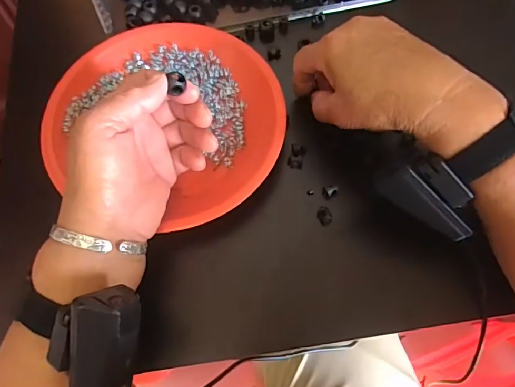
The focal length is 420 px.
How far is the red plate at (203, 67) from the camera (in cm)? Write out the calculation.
Opposite edges: (41, 128), (286, 128)
Physical size: about 21.0 cm
Size in pixels = 286 - 41 = 245 px
Depth = focal length * physical size / size in pixels = 420 * 21.0 / 245 = 36.0 cm
